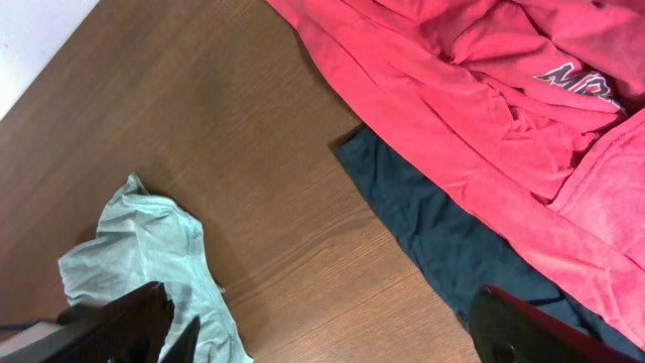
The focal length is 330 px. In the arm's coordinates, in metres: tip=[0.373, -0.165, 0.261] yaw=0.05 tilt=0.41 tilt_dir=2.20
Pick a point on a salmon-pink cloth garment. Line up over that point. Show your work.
Salmon-pink cloth garment: at (494, 85)
Spot straight below the gripper: (377, 193)
Offset right in the picture: about 0.099 m
Offset up in the picture: about 0.100 m
Picture right, in the arm's axes = (cos(yaw), sin(yaw)) = (cos(0.05), sin(0.05)) = (0.999, 0.050)
Picture up, in the arm's axes = (-sin(yaw), cos(yaw)) = (-0.050, 0.999)
Move = offset right * picture right + offset up * picture up = 0.099 * (0.999, 0.050) + 0.100 * (-0.050, 0.999) = (0.094, 0.105) m
Goal = tip + move = (0.373, -0.165) + (0.094, 0.105) = (0.467, -0.060) m
Distance to move = sqrt(0.094^2 + 0.105^2) = 0.141 m
Already lined up (within 0.02 m)? 0.141 >= 0.02, so no
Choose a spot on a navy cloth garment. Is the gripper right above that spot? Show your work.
Navy cloth garment: at (462, 255)
Spot straight below the gripper: (377, 193)
Offset right in the picture: about 0.084 m
Offset up in the picture: about -0.058 m
Picture right, in the arm's axes = (cos(yaw), sin(yaw)) = (cos(0.05), sin(0.05)) = (0.999, 0.050)
Picture up, in the arm's axes = (-sin(yaw), cos(yaw)) = (-0.050, 0.999)
Move = offset right * picture right + offset up * picture up = 0.084 * (0.999, 0.050) + (-0.058) * (-0.050, 0.999) = (0.087, -0.054) m
Goal = tip + move = (0.373, -0.165) + (0.087, -0.054) = (0.460, -0.219) m
Distance to move = sqrt(0.087^2 + (-0.054)^2) = 0.102 m
Lined up (within 0.02 m)? 0.102 >= 0.02, so no
